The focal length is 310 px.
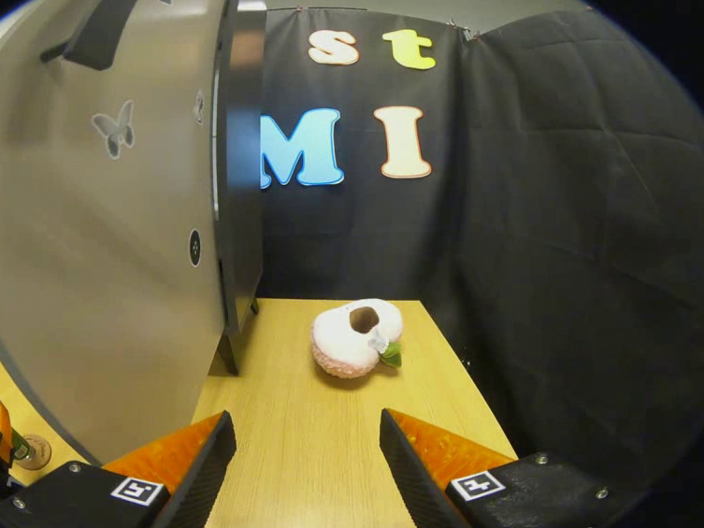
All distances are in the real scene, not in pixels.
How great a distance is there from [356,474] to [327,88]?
1.161 meters

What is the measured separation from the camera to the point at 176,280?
24.2 centimetres

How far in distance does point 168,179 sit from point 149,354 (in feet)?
0.552

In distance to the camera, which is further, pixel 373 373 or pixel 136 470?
pixel 373 373

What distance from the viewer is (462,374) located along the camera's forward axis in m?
0.522

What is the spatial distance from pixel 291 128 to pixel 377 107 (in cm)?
30.5

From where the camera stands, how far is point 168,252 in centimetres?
22.4

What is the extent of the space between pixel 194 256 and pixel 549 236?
0.817 m

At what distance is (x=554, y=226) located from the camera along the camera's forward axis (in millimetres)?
666

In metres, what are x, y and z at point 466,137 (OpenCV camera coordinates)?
(0.413, -0.497, 0.905)

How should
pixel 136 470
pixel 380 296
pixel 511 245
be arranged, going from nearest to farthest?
1. pixel 136 470
2. pixel 511 245
3. pixel 380 296

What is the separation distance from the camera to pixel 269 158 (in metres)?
0.888

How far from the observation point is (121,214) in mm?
143

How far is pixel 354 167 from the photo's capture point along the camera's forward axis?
2.989 ft

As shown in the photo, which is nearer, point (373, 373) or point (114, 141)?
point (114, 141)

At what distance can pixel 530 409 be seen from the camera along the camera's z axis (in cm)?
67.6

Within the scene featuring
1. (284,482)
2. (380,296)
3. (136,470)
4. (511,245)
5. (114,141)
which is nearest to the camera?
(136,470)

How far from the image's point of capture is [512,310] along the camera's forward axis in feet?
2.563

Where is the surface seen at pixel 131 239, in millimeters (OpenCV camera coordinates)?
(-145, -21, 159)

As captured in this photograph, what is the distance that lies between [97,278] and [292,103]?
98.4cm

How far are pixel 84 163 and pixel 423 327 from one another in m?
0.712

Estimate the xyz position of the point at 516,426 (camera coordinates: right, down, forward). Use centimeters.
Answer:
(55.0, 55.3, 70.3)
